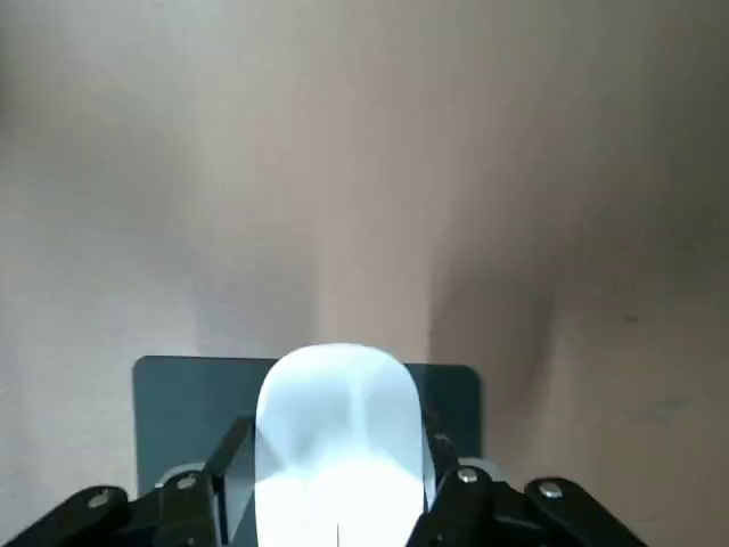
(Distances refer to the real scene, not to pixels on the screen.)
Input: Based on this photo, what's the distance between the point at (324, 495) and the point at (703, 376)? Reply in plain English.
Output: The distance separating the point at (324, 495) and the point at (703, 376) is roughly 8.2 inches.
Input: Based on this photo, what's the distance between the point at (124, 122) and the point at (14, 171)? Reply in plain English.
Output: The distance separating the point at (124, 122) and the point at (14, 171) is roughly 3.2 inches.
Input: Based on this photo, what's the distance between the point at (630, 402) and the point at (453, 396)? Reply in plain English.
Output: The distance separating the point at (630, 402) and the point at (453, 396) is roughly 3.7 inches.
Input: Give me the range from the camera to the point at (630, 402). Reply in plain English.
Output: The camera is separated from the point at (630, 402) by 9.2 inches.
Input: I'd like the distance from the camera to the point at (703, 376). Reply in plain English.
Output: The point at (703, 376) has a depth from the camera of 9.0 inches.
Input: If I'm looking through this camera, how far away is the point at (14, 171)? Reply in plain English.
Output: The point at (14, 171) is at a depth of 10.9 inches.
Input: Give the depth of the point at (124, 122) relative to the camera. Reply in plain English.
Output: The estimated depth of the point at (124, 122) from the camera is 10.5 inches.
